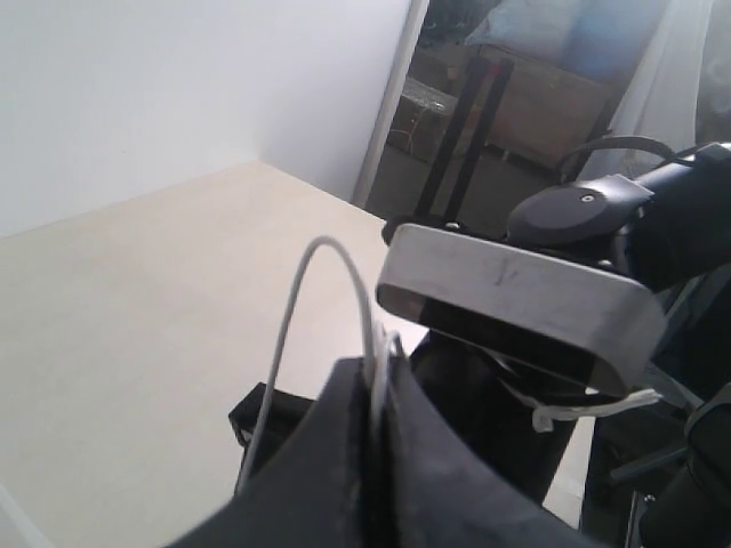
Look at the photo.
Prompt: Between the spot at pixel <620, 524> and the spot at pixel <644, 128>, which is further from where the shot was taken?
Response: the spot at pixel <644, 128>

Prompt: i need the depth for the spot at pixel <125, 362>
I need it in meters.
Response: 0.567 meters

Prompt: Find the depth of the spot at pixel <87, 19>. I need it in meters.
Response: 0.657 meters

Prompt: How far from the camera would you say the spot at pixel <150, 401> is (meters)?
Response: 0.534 meters

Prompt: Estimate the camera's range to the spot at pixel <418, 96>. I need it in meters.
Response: 3.518 meters

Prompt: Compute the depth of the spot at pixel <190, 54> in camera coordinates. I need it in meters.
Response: 0.824 meters

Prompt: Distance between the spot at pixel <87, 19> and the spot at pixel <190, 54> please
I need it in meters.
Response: 0.182 meters

